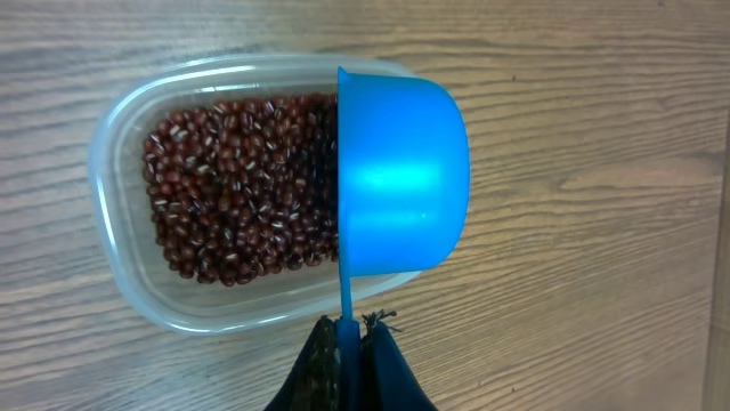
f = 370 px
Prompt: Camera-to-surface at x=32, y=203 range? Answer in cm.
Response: Roughly 19.0 centimetres

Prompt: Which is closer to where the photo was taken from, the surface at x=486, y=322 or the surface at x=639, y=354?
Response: The surface at x=486, y=322

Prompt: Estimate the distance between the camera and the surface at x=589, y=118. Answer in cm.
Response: Roughly 32.7 centimetres

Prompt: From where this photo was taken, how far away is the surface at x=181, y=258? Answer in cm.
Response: Roughly 17.9 centimetres

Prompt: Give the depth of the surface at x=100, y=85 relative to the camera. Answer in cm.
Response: Roughly 19.3 centimetres

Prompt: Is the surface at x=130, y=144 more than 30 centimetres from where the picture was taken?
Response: No

